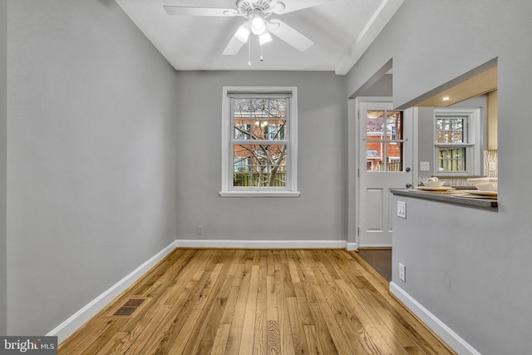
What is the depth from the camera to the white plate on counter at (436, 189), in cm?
210.7
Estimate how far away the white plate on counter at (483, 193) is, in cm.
161.9
